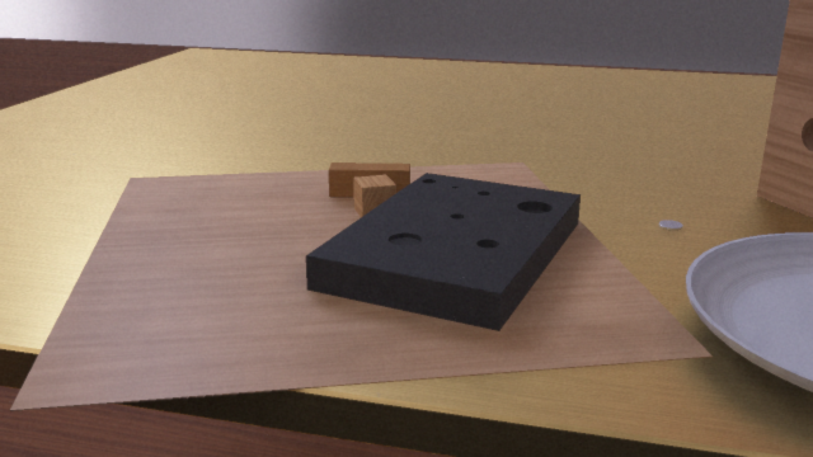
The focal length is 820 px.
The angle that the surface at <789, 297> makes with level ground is 0 degrees.
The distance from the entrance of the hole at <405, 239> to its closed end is 3 millimetres.
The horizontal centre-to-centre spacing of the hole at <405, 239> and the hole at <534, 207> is 117 millimetres.
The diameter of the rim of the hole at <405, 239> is 23 millimetres.
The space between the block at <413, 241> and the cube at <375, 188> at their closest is 5 millimetres.
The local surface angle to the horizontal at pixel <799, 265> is 20 degrees.
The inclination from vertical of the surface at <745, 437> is 90 degrees.
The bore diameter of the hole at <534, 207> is 26 millimetres.
